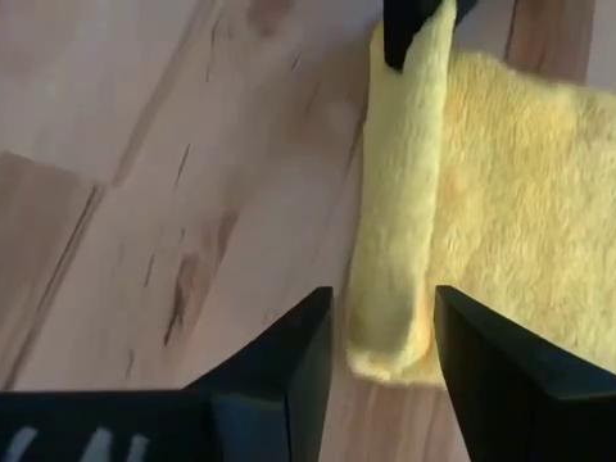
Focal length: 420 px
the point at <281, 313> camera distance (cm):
15.4
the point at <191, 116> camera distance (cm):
17.4
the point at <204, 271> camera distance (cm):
15.6
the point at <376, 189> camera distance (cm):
16.0
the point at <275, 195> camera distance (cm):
16.7
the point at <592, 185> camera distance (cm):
17.6
